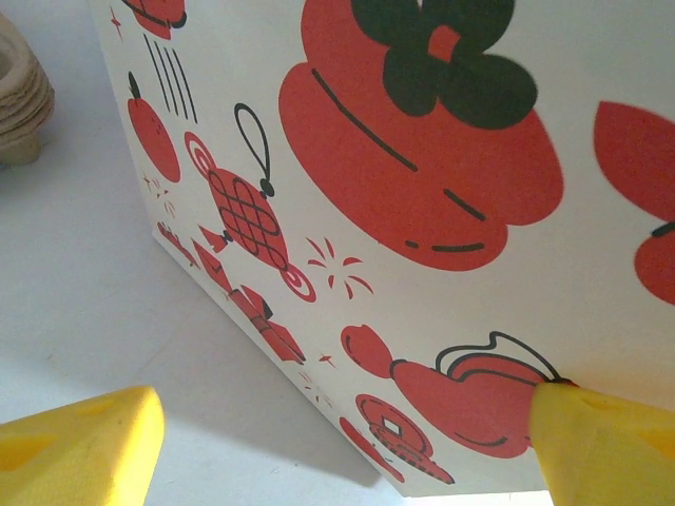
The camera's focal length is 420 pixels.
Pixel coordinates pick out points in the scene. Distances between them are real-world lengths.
- the point at (120,169) ↔ the point at (131,350) distance: 0.126 m
- the printed bag wall located at (422,158) camera distance: 0.085 m
- closer to viewer the point at (243,411) vs the point at (37,422): the point at (37,422)
